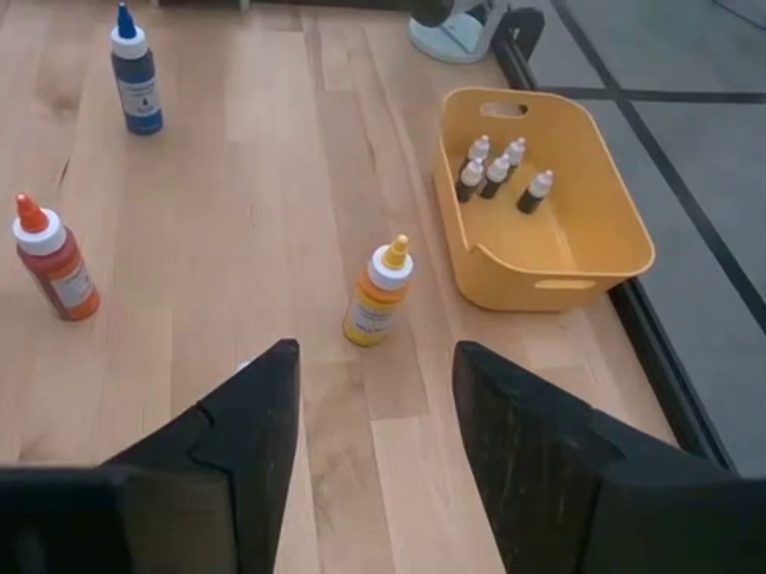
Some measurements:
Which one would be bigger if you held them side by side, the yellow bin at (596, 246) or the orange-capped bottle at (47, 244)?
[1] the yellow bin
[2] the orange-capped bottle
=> [1]
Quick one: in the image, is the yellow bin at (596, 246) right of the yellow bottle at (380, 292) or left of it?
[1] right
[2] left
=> [1]
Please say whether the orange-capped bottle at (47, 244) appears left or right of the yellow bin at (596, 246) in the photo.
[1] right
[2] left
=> [2]
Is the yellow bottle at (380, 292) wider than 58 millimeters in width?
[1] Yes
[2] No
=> [2]
